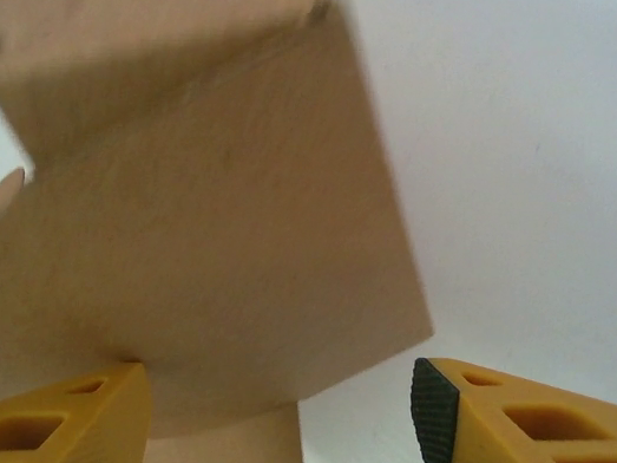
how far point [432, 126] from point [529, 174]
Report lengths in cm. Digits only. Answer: 5.1
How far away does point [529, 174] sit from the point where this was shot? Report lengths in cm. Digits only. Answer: 21.4
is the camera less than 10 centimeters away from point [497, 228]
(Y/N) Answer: N.
